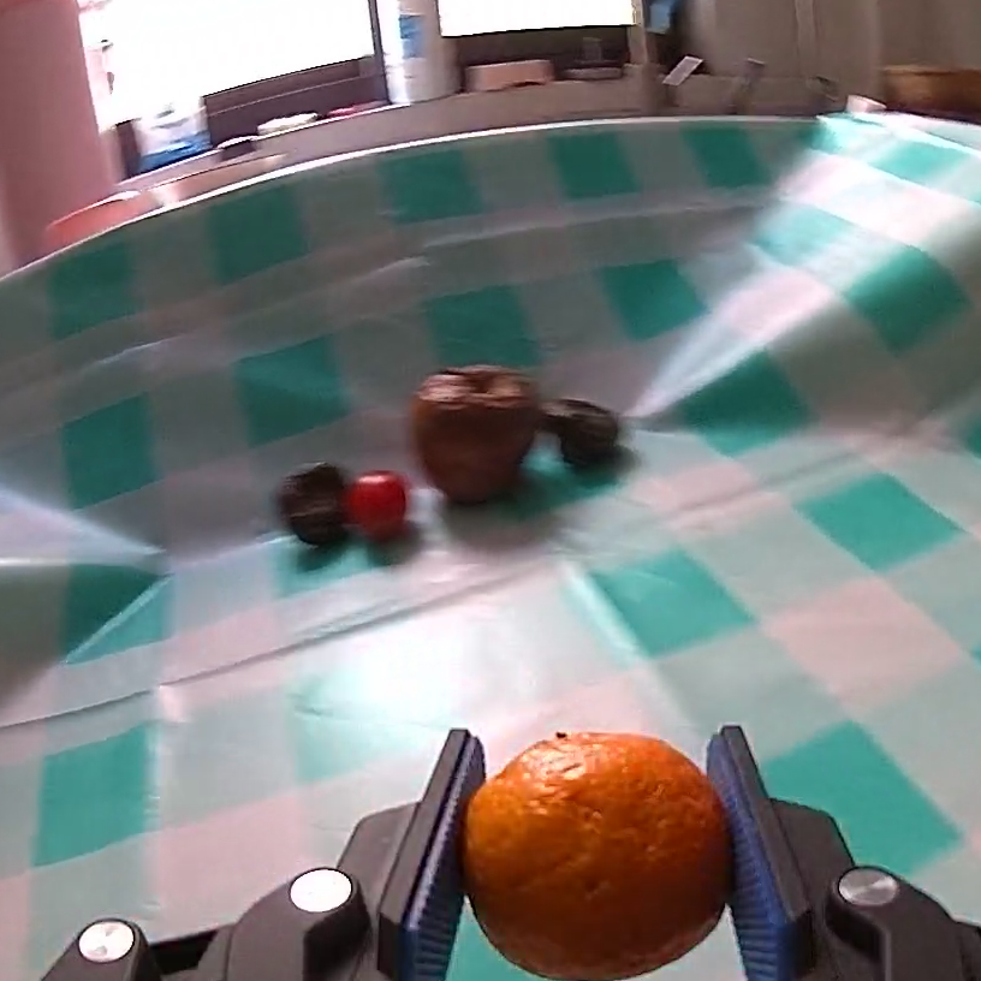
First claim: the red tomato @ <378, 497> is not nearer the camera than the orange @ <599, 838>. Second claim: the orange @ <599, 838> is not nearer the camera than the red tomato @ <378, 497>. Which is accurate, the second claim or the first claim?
the first claim
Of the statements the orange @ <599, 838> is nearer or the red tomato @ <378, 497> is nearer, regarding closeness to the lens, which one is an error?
the red tomato is nearer
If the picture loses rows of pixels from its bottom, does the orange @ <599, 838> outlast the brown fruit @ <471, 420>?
no
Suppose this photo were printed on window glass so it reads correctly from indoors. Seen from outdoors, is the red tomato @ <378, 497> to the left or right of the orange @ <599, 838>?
right
